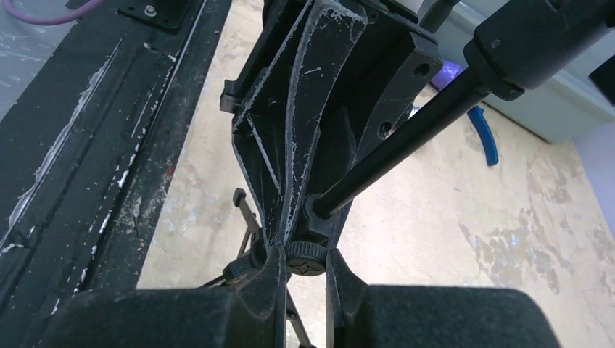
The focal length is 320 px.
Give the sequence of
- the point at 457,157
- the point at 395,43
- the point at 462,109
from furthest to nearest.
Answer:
the point at 457,157, the point at 395,43, the point at 462,109

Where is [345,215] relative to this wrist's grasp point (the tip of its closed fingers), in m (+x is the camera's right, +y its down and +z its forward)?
(0.019, -0.016, 0.020)

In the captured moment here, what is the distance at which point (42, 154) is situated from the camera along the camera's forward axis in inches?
10.97

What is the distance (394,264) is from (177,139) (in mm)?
281

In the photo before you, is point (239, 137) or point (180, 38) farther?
point (180, 38)

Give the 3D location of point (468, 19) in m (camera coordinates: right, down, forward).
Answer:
(0.233, -0.239, 0.468)

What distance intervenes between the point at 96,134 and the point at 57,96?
0.055 meters

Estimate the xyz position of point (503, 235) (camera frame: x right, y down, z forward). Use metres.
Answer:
(0.272, 0.083, 0.445)

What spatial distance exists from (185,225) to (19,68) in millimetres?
225

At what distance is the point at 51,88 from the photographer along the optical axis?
307 millimetres

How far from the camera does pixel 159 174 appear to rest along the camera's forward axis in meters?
0.318

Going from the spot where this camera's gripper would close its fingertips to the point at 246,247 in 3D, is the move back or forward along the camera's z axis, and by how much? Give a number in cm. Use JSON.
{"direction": "forward", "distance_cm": 16.8}

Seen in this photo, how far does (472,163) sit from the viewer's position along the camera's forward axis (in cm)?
49.1

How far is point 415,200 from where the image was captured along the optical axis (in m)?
0.416

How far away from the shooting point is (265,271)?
0.104 m

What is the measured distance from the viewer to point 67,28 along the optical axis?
343mm

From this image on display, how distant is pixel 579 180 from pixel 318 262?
0.659 metres

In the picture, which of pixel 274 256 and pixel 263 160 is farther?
pixel 263 160

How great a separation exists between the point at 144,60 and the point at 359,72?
1.036 ft

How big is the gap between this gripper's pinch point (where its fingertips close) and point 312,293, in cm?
18.6

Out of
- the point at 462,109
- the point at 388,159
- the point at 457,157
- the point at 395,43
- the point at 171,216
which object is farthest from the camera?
the point at 457,157

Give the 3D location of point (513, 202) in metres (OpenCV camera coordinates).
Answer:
(0.310, 0.038, 0.484)

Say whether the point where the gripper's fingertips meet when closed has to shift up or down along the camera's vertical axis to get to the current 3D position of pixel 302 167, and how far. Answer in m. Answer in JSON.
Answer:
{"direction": "up", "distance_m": 0.041}

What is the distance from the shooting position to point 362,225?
1.213 ft

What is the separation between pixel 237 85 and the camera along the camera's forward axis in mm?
176

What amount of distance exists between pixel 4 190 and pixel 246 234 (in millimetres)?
202

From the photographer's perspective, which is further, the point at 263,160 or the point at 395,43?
the point at 263,160
